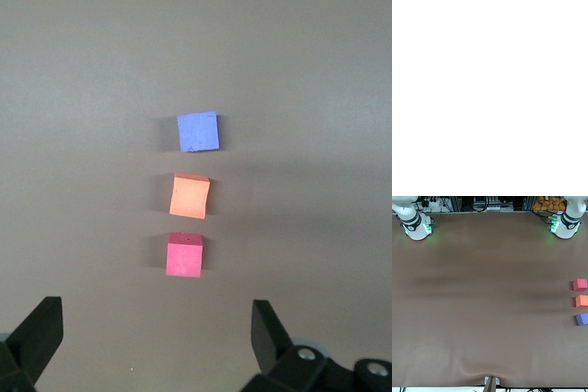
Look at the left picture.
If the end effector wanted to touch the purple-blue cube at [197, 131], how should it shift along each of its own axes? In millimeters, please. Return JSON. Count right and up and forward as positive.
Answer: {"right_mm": 42, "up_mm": 134, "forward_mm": 360}
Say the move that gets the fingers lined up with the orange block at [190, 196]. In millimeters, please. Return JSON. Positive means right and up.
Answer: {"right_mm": 31, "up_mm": 29}
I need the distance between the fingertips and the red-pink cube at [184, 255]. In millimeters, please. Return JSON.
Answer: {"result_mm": 392}
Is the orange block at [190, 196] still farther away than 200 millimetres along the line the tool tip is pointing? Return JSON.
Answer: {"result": true}
